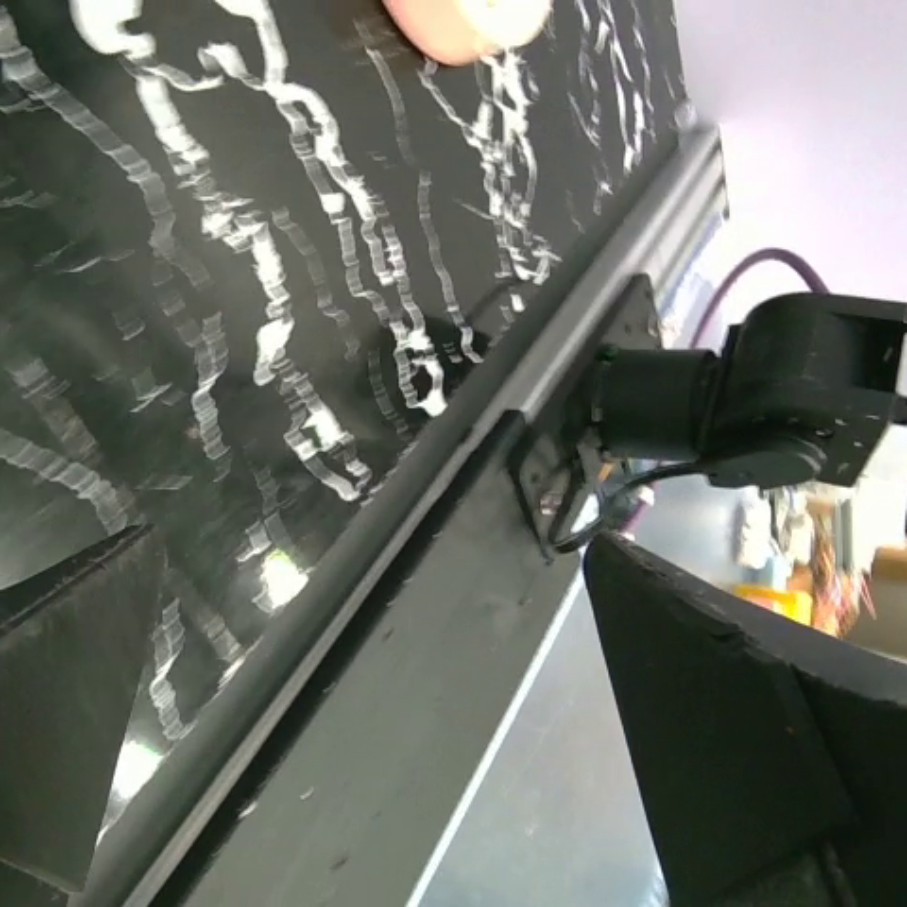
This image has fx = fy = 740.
Q1. Say whether the pink round plug disc is left of the gripper.
A1. No

Q2. Moving forward 30 cm along where it's aimed, does the hand stay short of the pink round plug disc?
A2. No

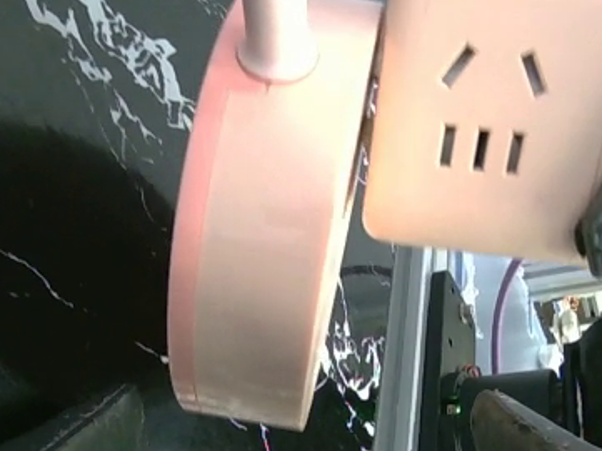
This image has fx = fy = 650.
Q3. Say whether the plug at column 531, row 59 is left of the gripper.
A3. No

Q4. Moving forward 1 cm along where it's aimed, does the hand stay short of the plug at column 531, row 59?
A4. Yes

